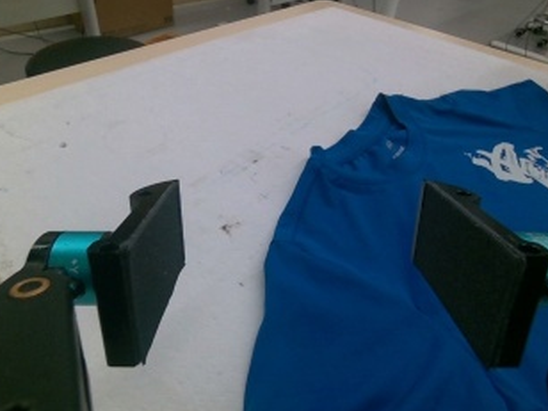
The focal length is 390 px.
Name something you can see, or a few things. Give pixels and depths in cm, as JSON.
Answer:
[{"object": "blue T-shirt", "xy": [365, 249], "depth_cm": 24.3}]

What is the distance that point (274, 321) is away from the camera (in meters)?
0.199

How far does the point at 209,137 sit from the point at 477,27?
3.316 meters

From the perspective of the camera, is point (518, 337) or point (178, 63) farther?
point (178, 63)

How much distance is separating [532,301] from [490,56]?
0.575 m

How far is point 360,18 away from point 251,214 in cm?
48.8

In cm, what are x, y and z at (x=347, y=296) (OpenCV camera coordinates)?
(4.1, 5.0, 21.5)

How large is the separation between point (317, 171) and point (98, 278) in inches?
8.63

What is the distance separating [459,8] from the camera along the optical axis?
10.914 ft

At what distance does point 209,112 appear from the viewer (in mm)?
353

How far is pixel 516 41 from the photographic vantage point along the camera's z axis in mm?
2747

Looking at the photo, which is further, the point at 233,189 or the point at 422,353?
the point at 233,189

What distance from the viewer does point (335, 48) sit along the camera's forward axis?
0.504 metres

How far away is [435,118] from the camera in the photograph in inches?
14.63

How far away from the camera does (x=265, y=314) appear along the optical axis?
0.201m

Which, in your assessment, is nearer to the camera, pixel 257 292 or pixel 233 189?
pixel 257 292

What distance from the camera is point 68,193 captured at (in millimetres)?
259

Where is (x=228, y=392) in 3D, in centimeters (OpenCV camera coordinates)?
(-2.1, 8.4, 17.3)
